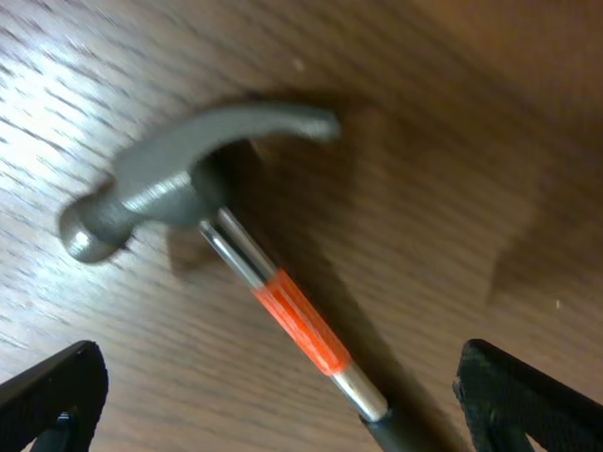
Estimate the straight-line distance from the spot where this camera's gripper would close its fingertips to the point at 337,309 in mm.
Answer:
31

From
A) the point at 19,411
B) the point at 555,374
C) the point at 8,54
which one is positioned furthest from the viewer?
the point at 555,374

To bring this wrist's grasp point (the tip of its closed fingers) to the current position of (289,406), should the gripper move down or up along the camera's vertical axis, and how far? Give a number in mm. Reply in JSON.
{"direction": "down", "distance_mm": 27}

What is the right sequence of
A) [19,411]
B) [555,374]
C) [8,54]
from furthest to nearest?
[555,374], [8,54], [19,411]

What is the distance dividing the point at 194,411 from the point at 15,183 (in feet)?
0.30

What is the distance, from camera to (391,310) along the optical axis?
11.9 cm

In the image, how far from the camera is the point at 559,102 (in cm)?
9.2

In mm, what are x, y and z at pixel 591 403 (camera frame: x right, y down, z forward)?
(46, 28, 67)

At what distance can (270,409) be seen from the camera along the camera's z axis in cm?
13.9

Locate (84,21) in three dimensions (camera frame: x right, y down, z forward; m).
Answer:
(-0.046, -0.043, 0.082)

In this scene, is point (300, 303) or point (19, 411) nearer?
point (19, 411)

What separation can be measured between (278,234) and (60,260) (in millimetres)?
62

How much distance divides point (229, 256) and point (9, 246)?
0.07 metres

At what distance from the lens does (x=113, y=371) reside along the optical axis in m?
0.13

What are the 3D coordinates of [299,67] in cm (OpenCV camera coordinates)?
(-0.1, -3.4, 8.8)

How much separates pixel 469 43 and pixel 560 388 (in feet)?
0.22

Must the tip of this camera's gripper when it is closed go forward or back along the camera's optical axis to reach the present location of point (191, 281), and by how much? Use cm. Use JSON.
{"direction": "forward", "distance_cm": 1.9}

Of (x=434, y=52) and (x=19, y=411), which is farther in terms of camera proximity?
(x=434, y=52)

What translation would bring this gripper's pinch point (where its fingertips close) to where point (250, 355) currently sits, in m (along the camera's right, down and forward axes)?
(-0.009, 0.006, 0.033)

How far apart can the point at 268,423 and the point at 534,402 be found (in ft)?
0.32

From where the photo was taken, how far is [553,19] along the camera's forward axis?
0.08 m

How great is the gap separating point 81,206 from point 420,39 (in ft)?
0.27

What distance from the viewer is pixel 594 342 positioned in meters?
0.12

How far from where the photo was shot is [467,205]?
0.10m

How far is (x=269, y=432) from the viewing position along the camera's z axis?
5.70 inches

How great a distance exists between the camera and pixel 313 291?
116 millimetres
